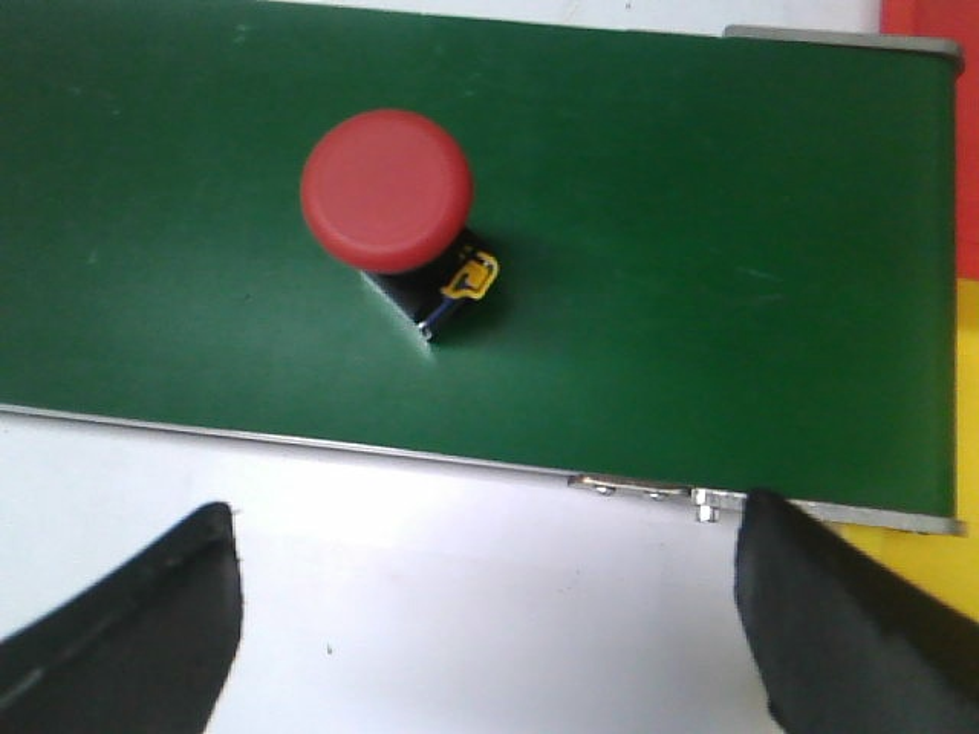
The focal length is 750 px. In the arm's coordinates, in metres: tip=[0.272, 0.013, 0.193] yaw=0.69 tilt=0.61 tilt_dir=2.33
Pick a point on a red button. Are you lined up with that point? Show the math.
Red button: at (386, 191)
Where the gripper would land, going straight down: (528, 546)
Error right in the picture ≈ -0.025 m
Error up in the picture ≈ 0.076 m
Picture right, in the arm's axes = (cos(yaw), sin(yaw)) = (cos(0.69), sin(0.69)) = (0.771, 0.637)
Picture up, in the arm's axes = (-sin(yaw), cos(yaw)) = (-0.637, 0.771)
Move = error right × picture right + error up × picture up = -0.025 × (0.771, 0.637) + 0.076 × (-0.637, 0.771) = (-0.068, 0.043) m
Target = tip + move = (0.272, 0.013) + (-0.068, 0.043) = (0.204, 0.056) m
Distance to move = √((-0.068)² + 0.043²) = 0.080 m
Lined up (within 0.02 m)? 0.080 ≥ 0.02, so no
